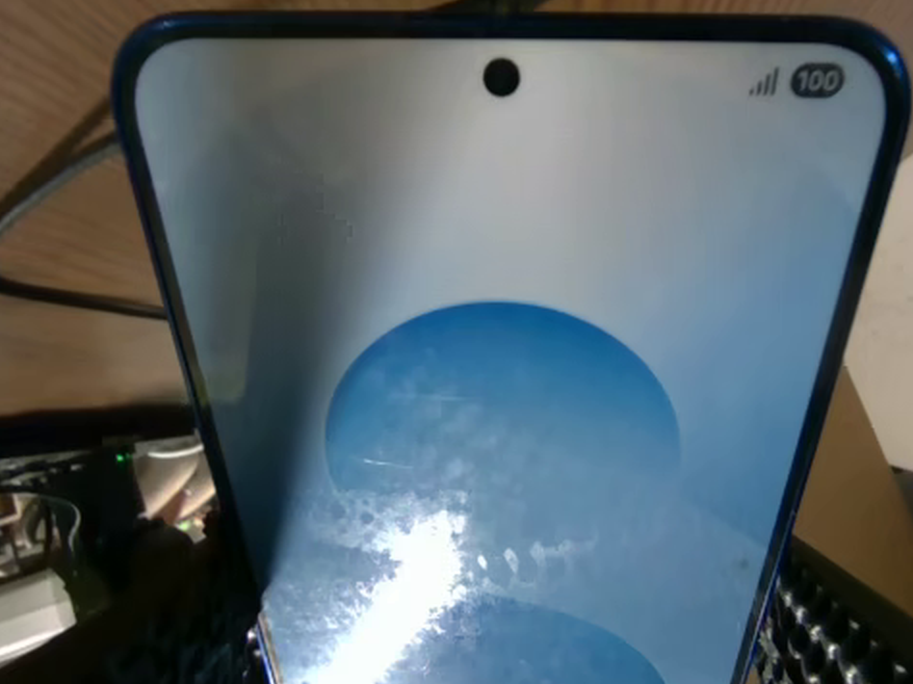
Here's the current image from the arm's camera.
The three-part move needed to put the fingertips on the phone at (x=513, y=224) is 2 mm to the right, 55 mm up and 8 mm back.
